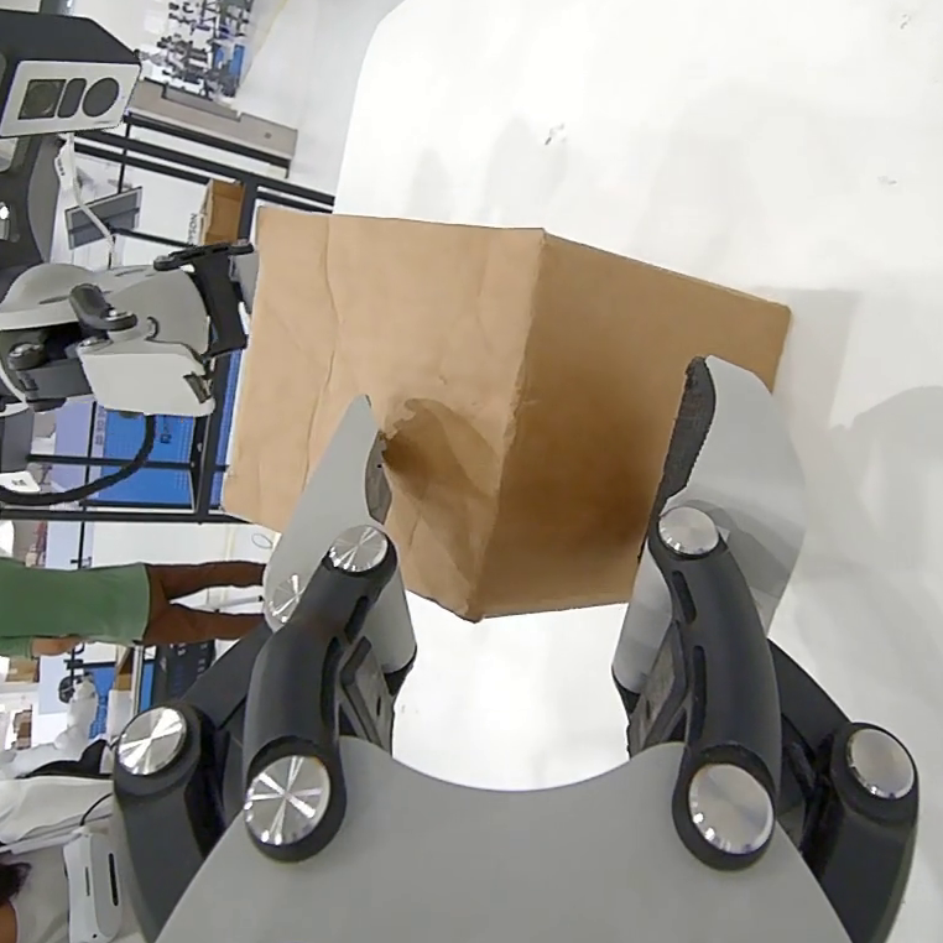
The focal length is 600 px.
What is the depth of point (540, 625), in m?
0.24
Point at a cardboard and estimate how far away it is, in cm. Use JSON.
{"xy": [516, 365], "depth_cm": 10.9}
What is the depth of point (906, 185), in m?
0.13
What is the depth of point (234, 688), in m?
0.08
